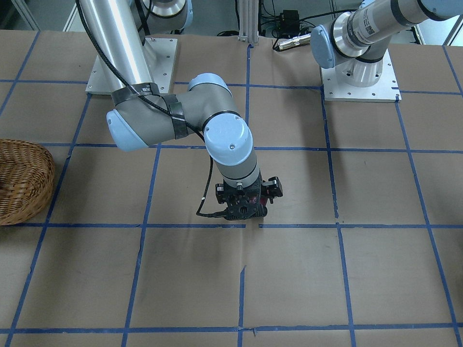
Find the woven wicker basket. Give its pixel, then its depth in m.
(25, 171), 0.885 m
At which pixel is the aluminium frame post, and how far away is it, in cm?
(248, 9), 108.9 cm
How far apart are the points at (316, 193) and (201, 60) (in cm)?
61.9
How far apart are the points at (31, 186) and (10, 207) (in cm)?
6.7
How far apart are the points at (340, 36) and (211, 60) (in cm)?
47.9
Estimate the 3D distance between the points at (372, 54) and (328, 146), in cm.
30.7
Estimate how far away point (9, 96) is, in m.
1.03
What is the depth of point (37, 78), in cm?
106.4
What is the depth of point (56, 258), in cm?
79.6
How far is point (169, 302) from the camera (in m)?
0.75
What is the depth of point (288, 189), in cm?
91.0
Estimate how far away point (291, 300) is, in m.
0.77
